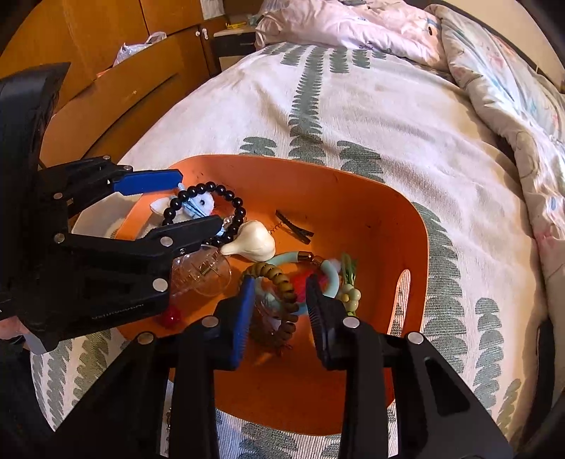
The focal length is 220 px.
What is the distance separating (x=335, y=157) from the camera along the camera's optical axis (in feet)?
0.77

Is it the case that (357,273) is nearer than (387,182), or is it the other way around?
(357,273)

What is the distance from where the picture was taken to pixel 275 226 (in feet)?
0.62

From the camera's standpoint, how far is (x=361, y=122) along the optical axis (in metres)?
0.27

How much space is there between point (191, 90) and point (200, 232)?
4.809ft

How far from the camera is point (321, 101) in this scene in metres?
0.32

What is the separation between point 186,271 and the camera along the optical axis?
149 mm

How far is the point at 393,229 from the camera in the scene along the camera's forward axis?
13.4cm

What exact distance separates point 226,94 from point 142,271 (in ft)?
1.19

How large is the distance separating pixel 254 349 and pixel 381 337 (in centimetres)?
10.3

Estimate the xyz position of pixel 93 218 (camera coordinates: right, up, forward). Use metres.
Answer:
(-0.256, 0.012, 0.221)

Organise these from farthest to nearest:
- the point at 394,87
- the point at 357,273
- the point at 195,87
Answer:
the point at 195,87
the point at 394,87
the point at 357,273

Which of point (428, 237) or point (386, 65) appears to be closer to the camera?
point (428, 237)

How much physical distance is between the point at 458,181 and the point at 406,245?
0.585 ft

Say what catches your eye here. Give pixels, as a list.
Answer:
- coiled hair tie (282, 293)

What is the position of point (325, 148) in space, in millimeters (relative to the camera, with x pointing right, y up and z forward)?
(54, 91, 238)

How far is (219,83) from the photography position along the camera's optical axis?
393mm

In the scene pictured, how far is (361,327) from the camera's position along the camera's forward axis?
0.07m
